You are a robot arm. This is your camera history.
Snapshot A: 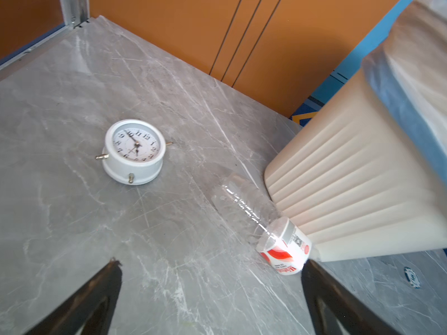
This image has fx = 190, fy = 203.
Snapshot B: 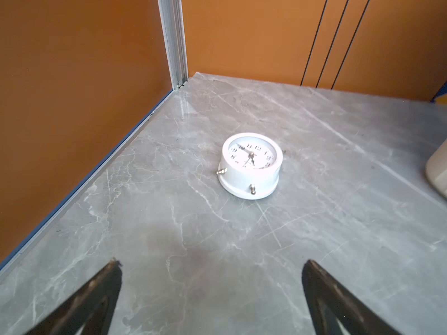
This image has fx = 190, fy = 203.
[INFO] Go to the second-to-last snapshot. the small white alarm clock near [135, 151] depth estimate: 26.0cm
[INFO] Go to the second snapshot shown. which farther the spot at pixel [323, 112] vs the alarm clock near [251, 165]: the spot at pixel [323, 112]
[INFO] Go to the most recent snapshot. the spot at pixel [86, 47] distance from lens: 28.5cm
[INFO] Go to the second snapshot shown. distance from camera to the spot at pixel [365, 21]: 39.1cm
